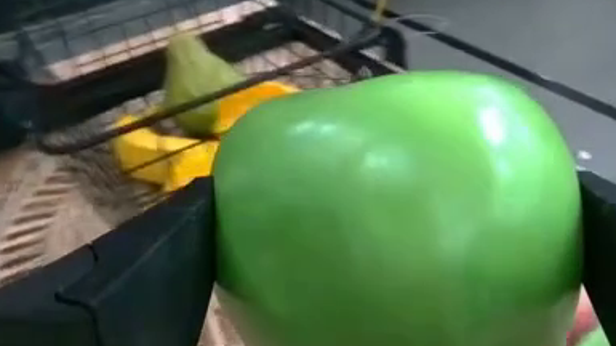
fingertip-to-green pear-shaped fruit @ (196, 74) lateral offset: left: 14.1 centimetres
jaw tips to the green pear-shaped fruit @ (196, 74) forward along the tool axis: 33.5 centimetres
